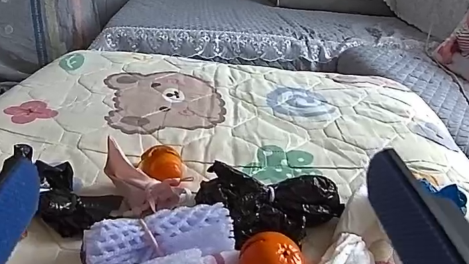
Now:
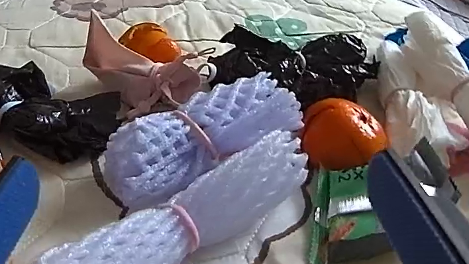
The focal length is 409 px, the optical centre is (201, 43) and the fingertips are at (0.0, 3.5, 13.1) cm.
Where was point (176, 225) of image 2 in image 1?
out of view
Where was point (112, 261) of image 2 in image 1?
out of view
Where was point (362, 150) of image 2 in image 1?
out of view
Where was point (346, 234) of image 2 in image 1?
out of view
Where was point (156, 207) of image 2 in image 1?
out of view
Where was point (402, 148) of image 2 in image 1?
out of view
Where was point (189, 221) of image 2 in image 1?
out of view
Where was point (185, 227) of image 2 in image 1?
out of view
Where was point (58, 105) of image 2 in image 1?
[71, 198]
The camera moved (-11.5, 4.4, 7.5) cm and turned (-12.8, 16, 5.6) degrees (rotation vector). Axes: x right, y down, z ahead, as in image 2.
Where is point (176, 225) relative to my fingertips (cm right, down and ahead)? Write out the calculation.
Match in image 1: out of view, so can't triangulate
Estimated depth: about 17.5 cm
Right of the camera: about -1.2 cm
Down from the camera: about 8.4 cm
From the fingertips = (right, down, depth) - fingertips = (-1.2, 8.4, 17.5) - (0.0, 3.5, 13.1) = (-1.2, 4.9, 4.4) cm
Would closing now pinch that exact spot? no
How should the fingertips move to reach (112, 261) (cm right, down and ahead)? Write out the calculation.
Match in image 1: out of view, so can't triangulate
Estimated depth: about 14.8 cm
Right of the camera: about -3.6 cm
Down from the camera: about 8.9 cm
From the fingertips = (right, down, depth) - fingertips = (-3.6, 8.9, 14.8) - (0.0, 3.5, 13.1) = (-3.6, 5.4, 1.7) cm
Would closing now pinch that exact spot? no
